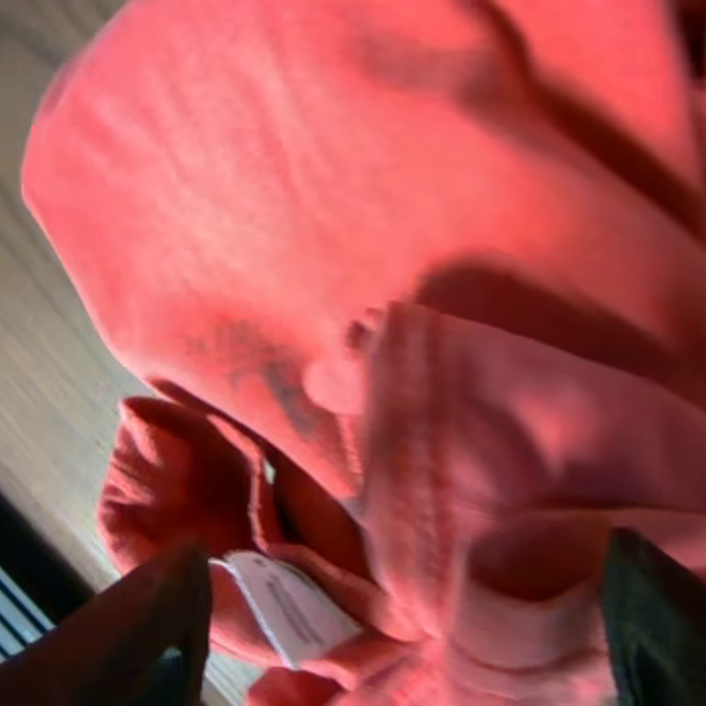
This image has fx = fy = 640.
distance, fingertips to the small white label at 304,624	0.071 m
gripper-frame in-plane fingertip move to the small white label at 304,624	0.024 m left, then 0.053 m down
